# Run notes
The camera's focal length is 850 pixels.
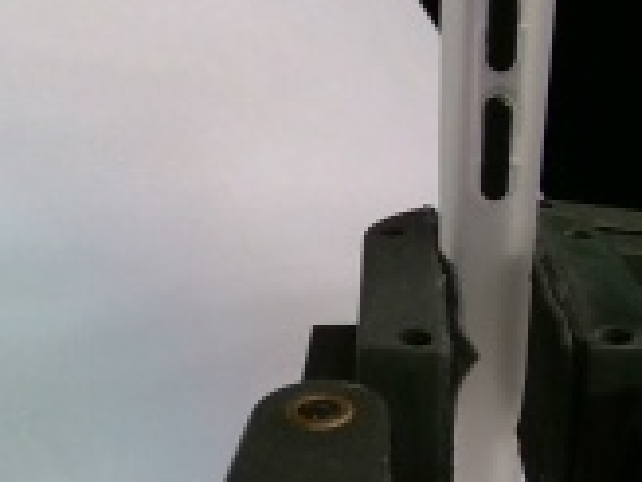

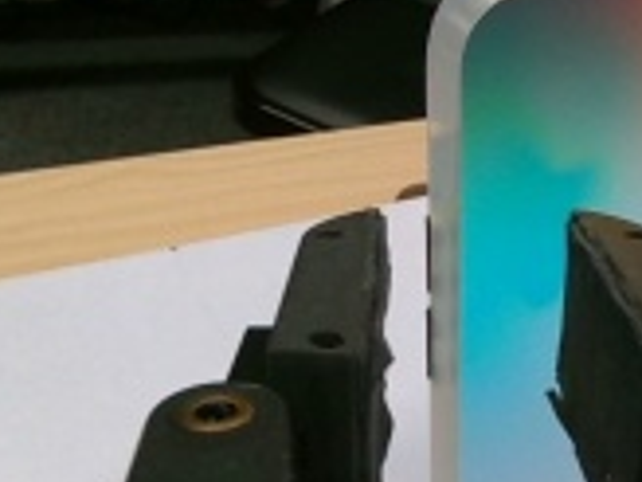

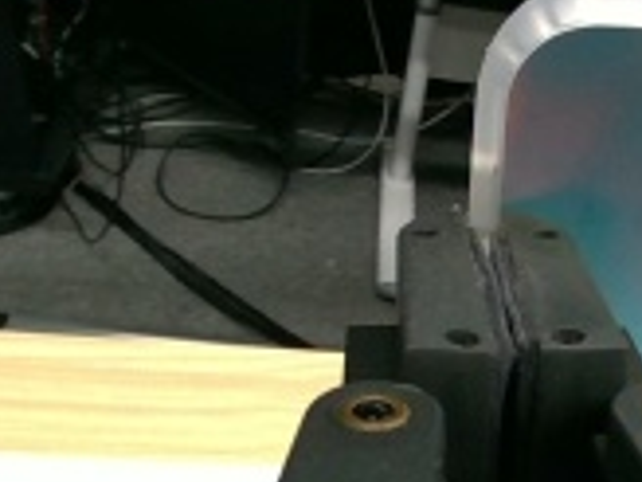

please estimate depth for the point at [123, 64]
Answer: 75.2 inches
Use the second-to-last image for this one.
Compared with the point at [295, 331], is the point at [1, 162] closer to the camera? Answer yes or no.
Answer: no
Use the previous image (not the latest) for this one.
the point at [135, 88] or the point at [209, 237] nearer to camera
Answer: the point at [209, 237]
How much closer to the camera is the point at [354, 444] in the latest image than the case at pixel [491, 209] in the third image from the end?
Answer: 1.1 inches
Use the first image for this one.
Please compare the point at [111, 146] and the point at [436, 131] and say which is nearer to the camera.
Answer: the point at [111, 146]
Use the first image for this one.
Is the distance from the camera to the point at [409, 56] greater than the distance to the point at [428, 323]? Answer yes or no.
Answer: yes
